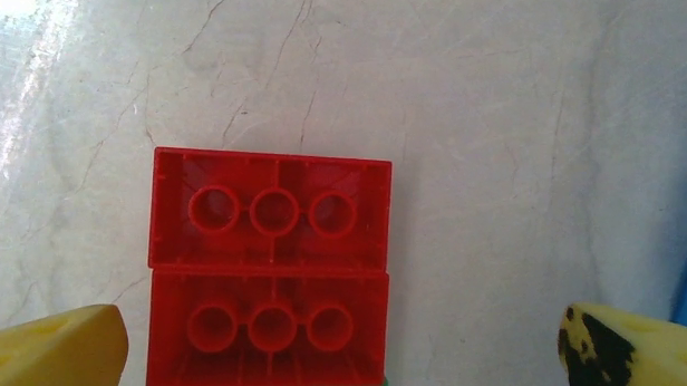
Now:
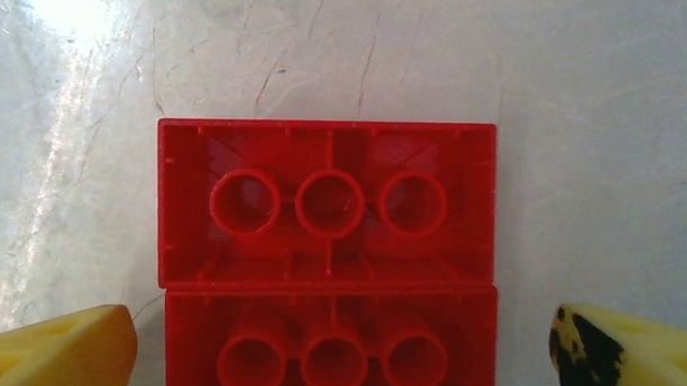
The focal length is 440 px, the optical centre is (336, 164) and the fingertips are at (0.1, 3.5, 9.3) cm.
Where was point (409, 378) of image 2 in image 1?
[326, 338]
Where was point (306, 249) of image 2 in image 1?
[255, 246]
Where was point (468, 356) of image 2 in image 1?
[368, 323]
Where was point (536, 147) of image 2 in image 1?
[429, 178]
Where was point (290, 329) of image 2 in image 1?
[241, 303]
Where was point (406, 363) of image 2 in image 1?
[324, 327]
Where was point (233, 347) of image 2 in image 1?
[200, 313]
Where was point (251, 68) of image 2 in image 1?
[221, 109]
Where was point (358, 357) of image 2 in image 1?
[290, 322]
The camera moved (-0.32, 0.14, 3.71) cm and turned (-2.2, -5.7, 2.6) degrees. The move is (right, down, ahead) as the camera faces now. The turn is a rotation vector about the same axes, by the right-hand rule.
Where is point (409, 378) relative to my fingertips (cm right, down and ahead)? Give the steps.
Same point in image 1: (326, 338)
Lens distortion: small
Corrected for the turn = (326, 338) rotated by (2.2, 5.7, -2.6) degrees = (377, 319)
Parallax in y = 319 - 378 = -59 px
Pixels from centre = 319 - 164 = 155 px
Depth = (focal length · move down - pixels from centre · move ahead) / parallax = (440 · 0.14 - 155 · 3.71) / (-59) = (61.6 - 575.05) / (-59) = -513.45 / (-59) = 8.7 cm
Right of the camera = (x - centre x) · depth / focal length = (409 - 336) · 8.7 / 440 = 1.4 cm
Down from the camera = (y - centre y) · depth / focal length = (378 - 164) · 8.7 / 440 = 4.2 cm
From the fingertips = (right, down, depth) - fingertips = (1.4, 4.2, 8.7) - (0.1, 3.5, 9.3) = (1.3, 0.7, -0.6) cm
If I closed now, would that point be between the fingertips? yes
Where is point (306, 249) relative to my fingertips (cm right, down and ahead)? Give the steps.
Same point in image 1: (255, 246)
Lens distortion: small
Corrected for the turn = (255, 246) rotated by (2.2, 5.7, -2.6) degrees = (303, 230)
Parallax in y = 230 - 249 = -19 px
Pixels from centre = 230 - 164 = 66 px
Depth = (focal length · move down - pixels from centre · move ahead) / parallax = (440 · 0.14 - 66 · 3.71) / (-19) = (61.6 - 244.86) / (-19) = -183.26 / (-19) = 9.6 cm
Right of the camera = (x - centre x) · depth / focal length = (306 - 336) · 9.6 / 440 = -0.7 cm
Down from the camera = (y - centre y) · depth / focal length = (249 - 164) · 9.6 / 440 = 1.9 cm
From the fingertips = (right, down, depth) - fingertips = (-0.7, 1.9, 9.6) - (0.1, 3.5, 9.3) = (-0.8, -1.6, 0.3) cm
If I closed now, would that point be between the fingertips? maybe
